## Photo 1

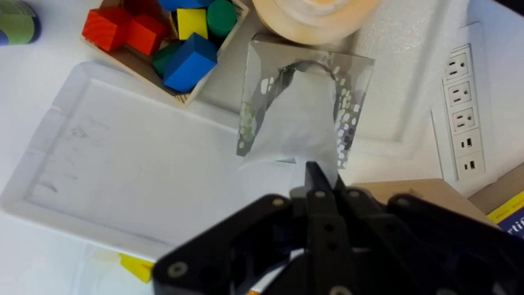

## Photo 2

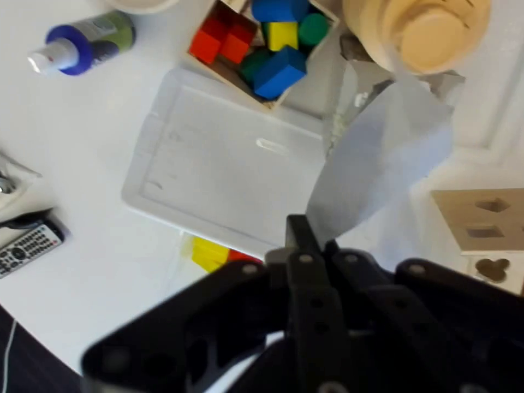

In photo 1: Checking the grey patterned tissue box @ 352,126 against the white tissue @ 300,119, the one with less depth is the white tissue.
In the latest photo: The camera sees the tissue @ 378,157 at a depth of 16.3 cm.
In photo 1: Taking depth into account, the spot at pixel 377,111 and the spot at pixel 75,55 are 41.1 cm apart.
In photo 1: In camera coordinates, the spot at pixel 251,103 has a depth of 27.7 cm.
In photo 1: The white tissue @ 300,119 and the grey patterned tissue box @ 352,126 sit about 12.7 cm from each other.
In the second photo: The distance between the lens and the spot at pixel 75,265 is 74.1 cm.
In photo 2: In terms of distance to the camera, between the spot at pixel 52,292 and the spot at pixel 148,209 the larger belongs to the spot at pixel 52,292.
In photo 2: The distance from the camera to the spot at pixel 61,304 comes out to 79.5 cm.
